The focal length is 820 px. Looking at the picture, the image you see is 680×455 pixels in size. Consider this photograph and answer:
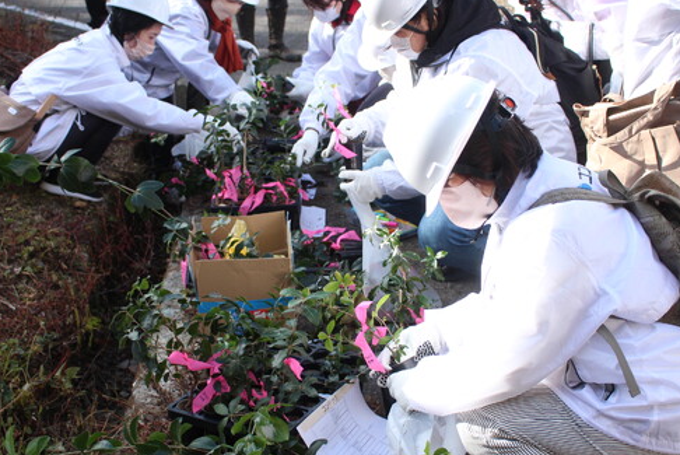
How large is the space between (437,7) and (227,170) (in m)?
1.16

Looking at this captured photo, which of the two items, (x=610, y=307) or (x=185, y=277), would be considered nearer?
(x=610, y=307)

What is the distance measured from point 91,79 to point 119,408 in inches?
61.5

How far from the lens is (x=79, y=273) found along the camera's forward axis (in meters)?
3.38

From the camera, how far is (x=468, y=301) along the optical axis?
7.27 feet

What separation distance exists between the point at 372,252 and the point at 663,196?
110cm

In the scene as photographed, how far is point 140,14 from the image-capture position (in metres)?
3.74

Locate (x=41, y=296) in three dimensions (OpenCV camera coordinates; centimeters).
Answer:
(-114, 26, 313)

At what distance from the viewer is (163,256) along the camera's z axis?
12.9ft

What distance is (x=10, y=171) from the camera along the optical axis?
7.03 ft

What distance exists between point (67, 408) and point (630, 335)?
1873mm

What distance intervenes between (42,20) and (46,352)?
13.8ft

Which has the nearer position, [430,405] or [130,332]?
[430,405]

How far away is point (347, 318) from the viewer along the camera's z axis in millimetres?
2506

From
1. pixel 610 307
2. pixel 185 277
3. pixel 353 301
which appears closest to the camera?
pixel 610 307

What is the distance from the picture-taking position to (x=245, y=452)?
1.78m

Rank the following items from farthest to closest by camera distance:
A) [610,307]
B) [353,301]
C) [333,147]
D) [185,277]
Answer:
1. [333,147]
2. [185,277]
3. [353,301]
4. [610,307]

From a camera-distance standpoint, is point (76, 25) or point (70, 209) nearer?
point (70, 209)

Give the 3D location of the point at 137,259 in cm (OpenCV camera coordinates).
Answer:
(-94, 15, 381)

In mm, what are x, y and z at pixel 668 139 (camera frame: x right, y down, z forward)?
(929, -249, 2331)

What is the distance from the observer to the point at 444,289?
339 cm

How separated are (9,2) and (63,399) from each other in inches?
217

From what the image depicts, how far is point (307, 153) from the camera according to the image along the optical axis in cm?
367
